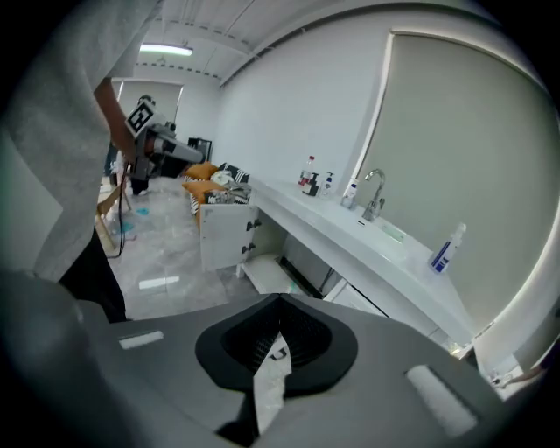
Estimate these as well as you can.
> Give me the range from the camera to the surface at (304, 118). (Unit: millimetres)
899mm or so.
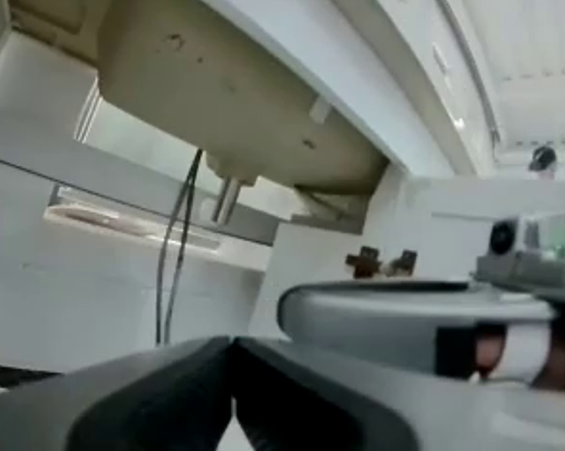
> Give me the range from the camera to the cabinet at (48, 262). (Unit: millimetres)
454mm or so.
